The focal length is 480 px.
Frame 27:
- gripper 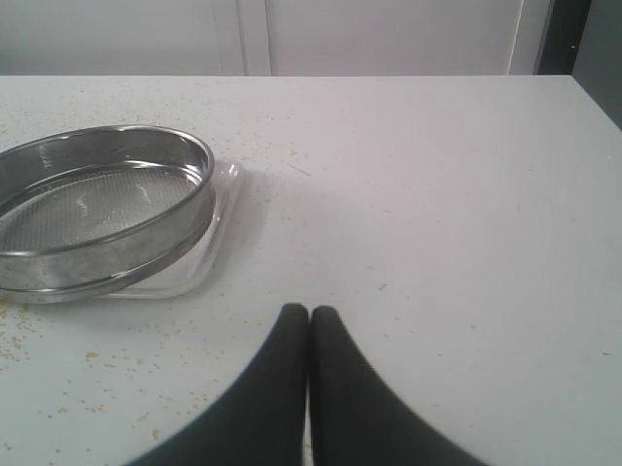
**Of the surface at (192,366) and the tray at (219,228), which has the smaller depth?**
the surface at (192,366)

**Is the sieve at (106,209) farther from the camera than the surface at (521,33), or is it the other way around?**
the surface at (521,33)

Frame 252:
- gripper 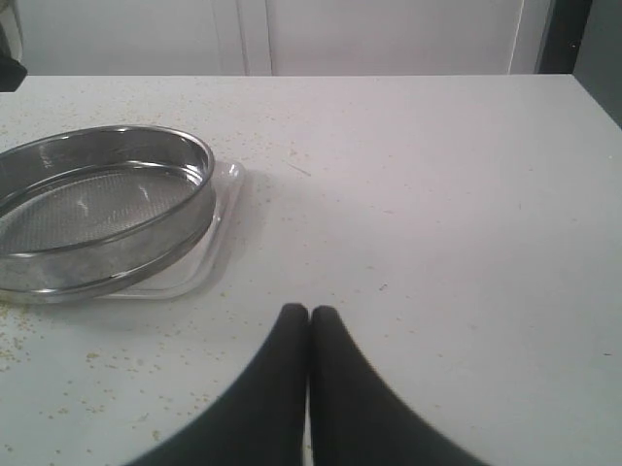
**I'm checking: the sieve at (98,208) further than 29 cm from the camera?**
yes

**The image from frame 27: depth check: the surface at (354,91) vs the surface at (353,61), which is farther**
the surface at (353,61)

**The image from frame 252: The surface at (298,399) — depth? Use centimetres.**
8.0 cm

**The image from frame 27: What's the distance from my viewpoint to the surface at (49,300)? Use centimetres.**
33.6 cm

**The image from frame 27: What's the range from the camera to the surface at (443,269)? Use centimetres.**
37.0 cm

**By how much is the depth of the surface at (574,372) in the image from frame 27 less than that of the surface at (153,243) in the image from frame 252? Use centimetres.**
5.2 cm

